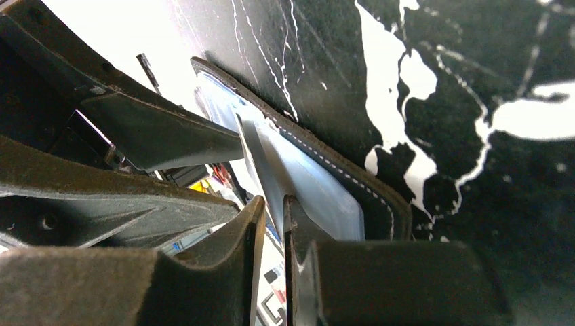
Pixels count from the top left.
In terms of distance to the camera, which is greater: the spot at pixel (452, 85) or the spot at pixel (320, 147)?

It would be the spot at pixel (320, 147).

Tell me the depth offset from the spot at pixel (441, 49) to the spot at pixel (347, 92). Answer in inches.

The gap is 1 in.

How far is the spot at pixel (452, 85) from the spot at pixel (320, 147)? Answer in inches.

Just about 2 in.

